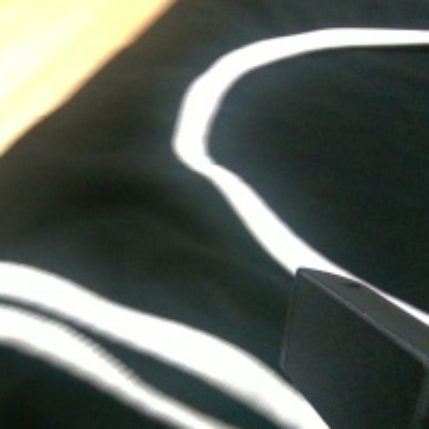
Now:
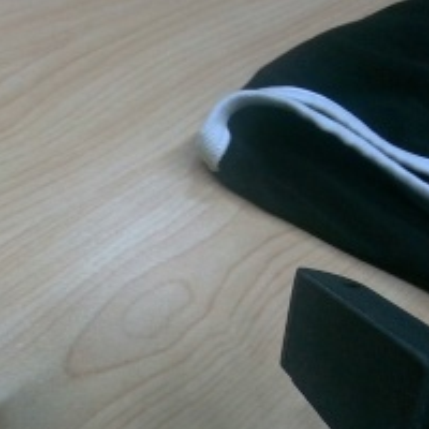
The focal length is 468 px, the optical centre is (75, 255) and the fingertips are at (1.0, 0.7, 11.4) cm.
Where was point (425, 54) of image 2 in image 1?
[145, 134]
